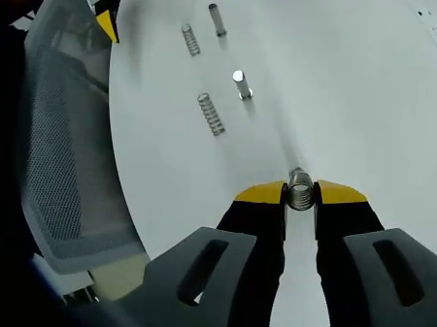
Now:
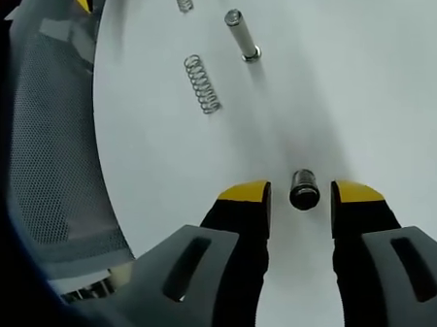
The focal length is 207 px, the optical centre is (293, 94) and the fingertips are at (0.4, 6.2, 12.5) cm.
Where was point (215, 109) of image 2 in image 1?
[220, 133]
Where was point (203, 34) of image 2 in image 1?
[209, 75]
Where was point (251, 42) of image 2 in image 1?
[247, 87]
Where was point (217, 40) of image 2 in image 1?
[220, 81]
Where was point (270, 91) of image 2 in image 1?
[260, 122]
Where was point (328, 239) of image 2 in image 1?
[312, 240]
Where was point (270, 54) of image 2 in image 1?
[260, 94]
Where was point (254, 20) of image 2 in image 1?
[248, 68]
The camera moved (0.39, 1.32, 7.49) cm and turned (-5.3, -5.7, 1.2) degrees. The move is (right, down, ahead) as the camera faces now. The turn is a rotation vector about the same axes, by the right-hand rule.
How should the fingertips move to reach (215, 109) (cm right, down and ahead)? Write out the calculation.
In image 1: (220, 133)
Lens distortion: small
Corrected for the turn = (220, 133) rotated by (5.3, 5.7, -1.2) degrees = (244, 114)
Disparity in x = 244 - 215 = 29 px
Pixels from centre = 244 - 293 = -49 px
Depth = (focal length * move right - pixels from centre * move ahead) / disparity = (207 * 0.39 - (-49) * 7.49) / 29 = (80.73 - (-367.01)) / 29 = 447.74 / 29 = 15.4 cm
Right of the camera ~ -6.1 cm
Down from the camera ~ 1.3 cm
Offset = (right, down, depth) - fingertips = (-6.1, 1.3, 15.4) - (0.4, 6.2, 12.5) = (-6.5, -4.9, 2.9) cm
Is that point where the fingertips would close? no
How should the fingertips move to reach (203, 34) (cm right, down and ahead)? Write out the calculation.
In image 1: (209, 75)
Lens distortion: too large to triangulate
Depth by eye ~ 18.1 cm
Right of the camera ~ -8.7 cm
Down from the camera ~ -5.8 cm
Offset = (right, down, depth) - fingertips = (-8.7, -5.8, 18.1) - (0.4, 6.2, 12.5) = (-9.1, -12.0, 5.6) cm
Is that point where the fingertips would close? no
